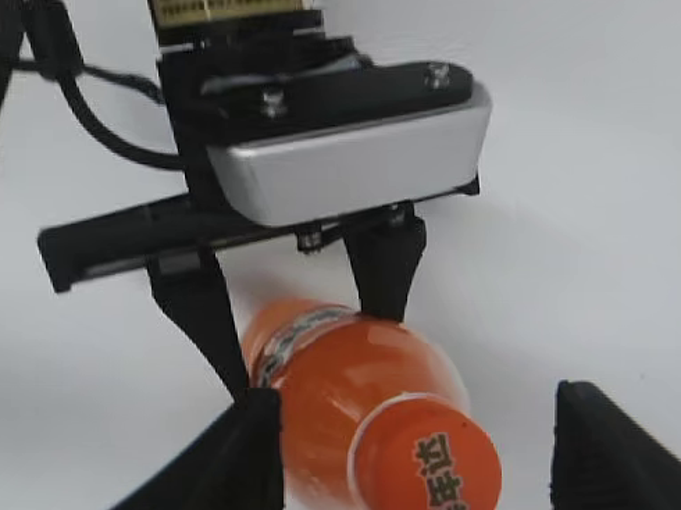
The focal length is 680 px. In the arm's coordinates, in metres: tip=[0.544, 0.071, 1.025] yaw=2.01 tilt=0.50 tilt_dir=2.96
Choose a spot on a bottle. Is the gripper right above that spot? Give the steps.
Bottle: at (381, 445)
Spot straight below the gripper: (370, 400)
Error right in the image: about 0.000 m
Error up in the image: about -0.008 m
Image right, in the arm's axes = (cos(yaw), sin(yaw)) = (cos(2.01), sin(2.01)) = (-0.425, 0.905)
Image up, in the arm's axes = (-sin(yaw), cos(yaw)) = (-0.905, -0.425)
Move = error right * image right + error up * image up = 0.000 * (-0.425, 0.905) + (-0.008) * (-0.905, -0.425) = (0.007, 0.003) m
New position = tip + move = (0.544, 0.071) + (0.007, 0.003) = (0.551, 0.074) m
Length of the move = sqrt(0.007^2 + 0.003^2) = 0.008 m
Lined up (within 0.02 m)? 0.008 < 0.02, so yes
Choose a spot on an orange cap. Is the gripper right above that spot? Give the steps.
Orange cap: at (424, 467)
Spot straight below the gripper: (370, 400)
Error right in the image: about 0.008 m
Error up in the image: about -0.013 m
Image right, in the arm's axes = (cos(yaw), sin(yaw)) = (cos(2.01), sin(2.01)) = (-0.425, 0.905)
Image up, in the arm's axes = (-sin(yaw), cos(yaw)) = (-0.905, -0.425)
Move = error right * image right + error up * image up = 0.008 * (-0.425, 0.905) + (-0.013) * (-0.905, -0.425) = (0.008, 0.013) m
New position = tip + move = (0.544, 0.071) + (0.008, 0.013) = (0.552, 0.084) m
Length of the move = sqrt(0.008^2 + 0.013^2) = 0.015 m
Lined up (within 0.02 m)? 0.015 < 0.02, so yes
